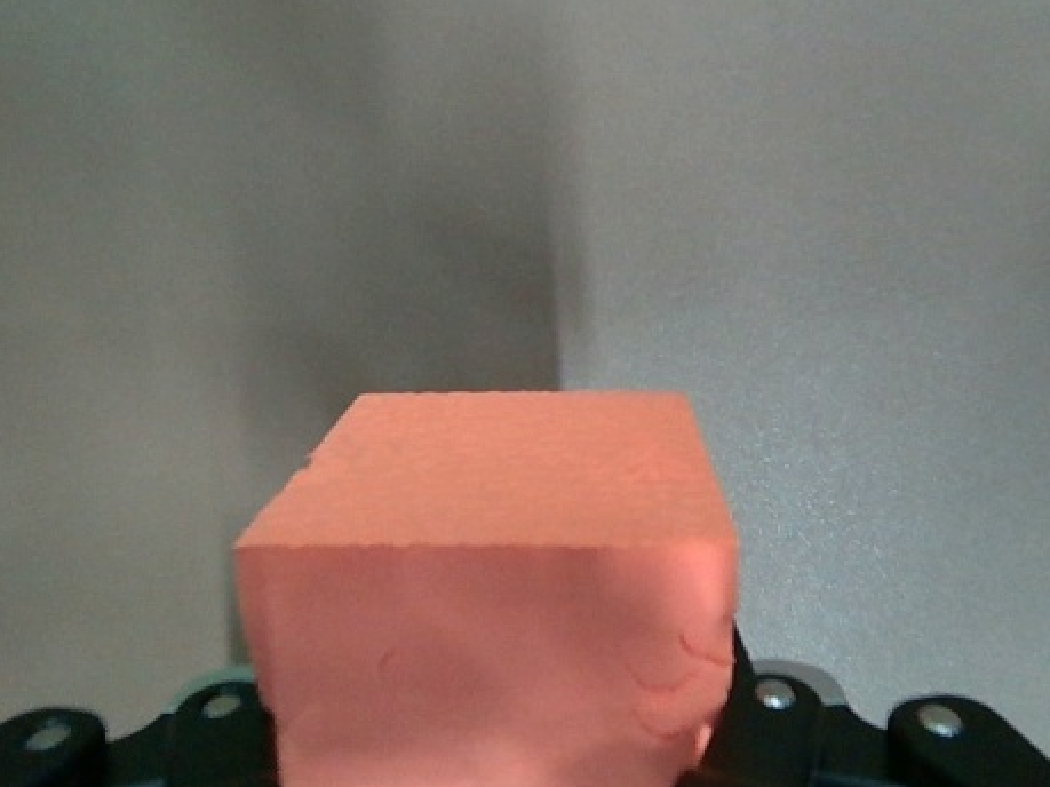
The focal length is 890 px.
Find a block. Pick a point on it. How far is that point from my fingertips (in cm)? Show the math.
Where the fingertips would meet: pixel (523, 607), depth ≈ 16.4 cm
Block: pixel (488, 589), depth ≈ 10.8 cm
Forward = object depth - fingertip depth = 10.8 - 16.4 = -5.6 cm
Right of the fingertips ≈ -0.1 cm
Down from the fingertips ≈ -2.2 cm
Straight-line distance = √(forward² + right² + down²) = √((-5.6)² + (-0.1)² + (-2.2)²) = 6.0 cm
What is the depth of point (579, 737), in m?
0.11
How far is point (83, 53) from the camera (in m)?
0.22
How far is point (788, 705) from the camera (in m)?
0.11
